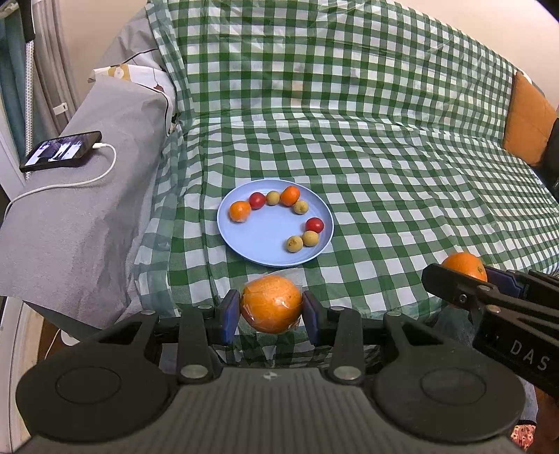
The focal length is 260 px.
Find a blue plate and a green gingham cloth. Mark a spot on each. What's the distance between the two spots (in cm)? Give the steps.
Blue plate: pixel (259, 238), depth ~ 42.8 cm
Green gingham cloth: pixel (369, 103), depth ~ 72.8 cm
Offset in the image plane ~ 54.8 cm
Depth offset = 72.8 - 42.8 = 30.0 cm
Total distance = sqrt(offset in the image plane**2 + depth offset**2) = sqrt(54.8**2 + 30.0**2) = 62.5 cm
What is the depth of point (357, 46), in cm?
60.3
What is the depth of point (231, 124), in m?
0.653
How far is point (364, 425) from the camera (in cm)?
4.0
